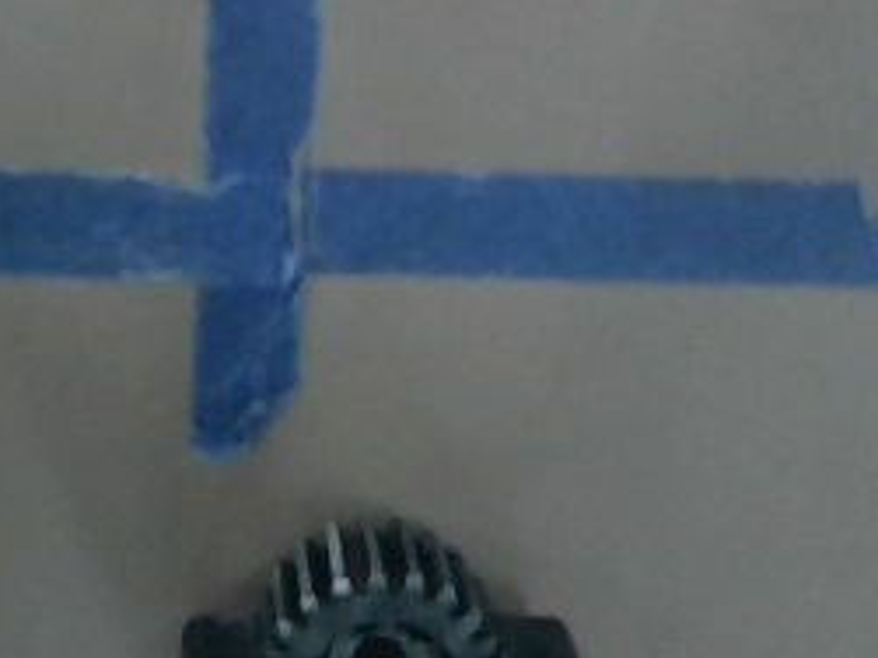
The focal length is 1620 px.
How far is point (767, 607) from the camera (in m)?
0.156
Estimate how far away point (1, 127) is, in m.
0.142
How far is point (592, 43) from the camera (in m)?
0.142
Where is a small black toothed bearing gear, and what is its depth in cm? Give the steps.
Location: (383, 652)
Edge pixels: (264, 651), (498, 651)
Span in pixels = 498 - 264 = 234 px
Real span ≈ 2.1 cm
Depth = focal length × real span / span in pixels = 1620 × 2.1 / 234 = 14.5 cm
